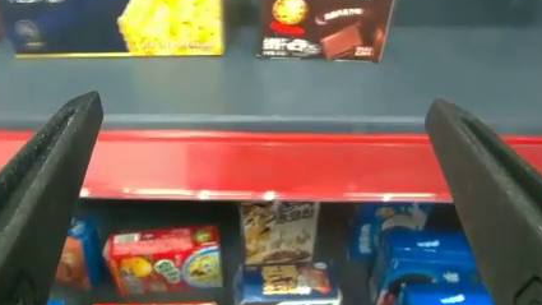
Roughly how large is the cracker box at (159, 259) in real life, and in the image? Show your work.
Real span ≈ 15.7 cm
Edges: (109, 264), (220, 255)
Apparent span = sqrt((220 - 109)^2 + (264 - 255)^2) = 111 px
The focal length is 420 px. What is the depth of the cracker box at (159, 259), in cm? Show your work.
Distance from the camera = focal length * real span / apparent span = 420 * 15.7 / 111 = 59.4 cm
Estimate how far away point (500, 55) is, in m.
0.32
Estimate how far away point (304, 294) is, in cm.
44.9
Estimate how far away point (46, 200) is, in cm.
8.9
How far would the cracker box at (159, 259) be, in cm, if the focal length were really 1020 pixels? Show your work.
Distance from the camera = focal length * real span / apparent span = 1020 * 15.7 / 111 = 144.3 cm
